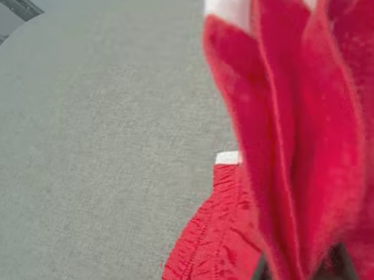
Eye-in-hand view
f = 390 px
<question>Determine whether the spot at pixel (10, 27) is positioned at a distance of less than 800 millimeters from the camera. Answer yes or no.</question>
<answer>no</answer>
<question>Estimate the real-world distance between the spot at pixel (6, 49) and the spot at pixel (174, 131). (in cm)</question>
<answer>It's about 38.9 centimeters.</answer>
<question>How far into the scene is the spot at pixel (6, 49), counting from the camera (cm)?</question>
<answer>60.2 centimeters, roughly.</answer>
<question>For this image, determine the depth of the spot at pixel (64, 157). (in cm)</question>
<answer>Depth: 37.4 centimeters.</answer>
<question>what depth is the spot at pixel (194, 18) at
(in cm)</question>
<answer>Looks like 36.7 centimeters.</answer>
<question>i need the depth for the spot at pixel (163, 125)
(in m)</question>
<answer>The depth is 0.312 meters.</answer>
